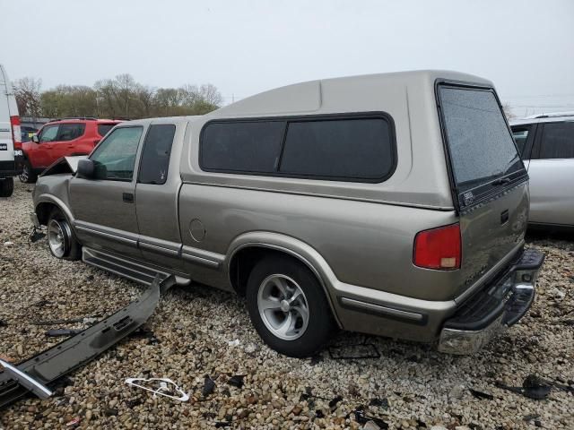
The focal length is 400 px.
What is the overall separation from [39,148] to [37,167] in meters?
0.66

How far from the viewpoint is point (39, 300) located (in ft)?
13.0

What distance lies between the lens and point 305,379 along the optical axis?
2.72m

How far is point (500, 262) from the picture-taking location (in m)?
2.77

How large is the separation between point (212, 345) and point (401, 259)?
1738mm

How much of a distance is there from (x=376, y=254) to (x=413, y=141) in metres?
0.68

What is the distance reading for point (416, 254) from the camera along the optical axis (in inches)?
85.2

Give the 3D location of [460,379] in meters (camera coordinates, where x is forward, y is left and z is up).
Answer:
(2.72, -1.18, -1.12)

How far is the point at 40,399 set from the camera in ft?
8.32

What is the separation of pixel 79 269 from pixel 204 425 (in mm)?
3199

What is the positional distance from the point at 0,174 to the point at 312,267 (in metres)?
8.90

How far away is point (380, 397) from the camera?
255cm

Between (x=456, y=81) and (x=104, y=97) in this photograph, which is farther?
(x=104, y=97)

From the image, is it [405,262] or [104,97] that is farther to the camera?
[104,97]

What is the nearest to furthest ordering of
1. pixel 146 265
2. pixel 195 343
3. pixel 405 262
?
pixel 405 262 → pixel 195 343 → pixel 146 265

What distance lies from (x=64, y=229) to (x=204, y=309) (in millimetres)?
2250

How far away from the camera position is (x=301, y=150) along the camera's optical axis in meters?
2.72

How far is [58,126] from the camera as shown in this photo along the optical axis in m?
10.6

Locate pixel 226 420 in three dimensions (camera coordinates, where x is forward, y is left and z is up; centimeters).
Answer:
(238, 36, -123)

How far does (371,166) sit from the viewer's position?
239 cm

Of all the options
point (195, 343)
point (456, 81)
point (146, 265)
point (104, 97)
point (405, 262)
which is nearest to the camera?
point (405, 262)

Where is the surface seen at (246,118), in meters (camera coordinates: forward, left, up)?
(3.08, 0.32, 0.74)

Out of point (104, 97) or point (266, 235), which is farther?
point (104, 97)
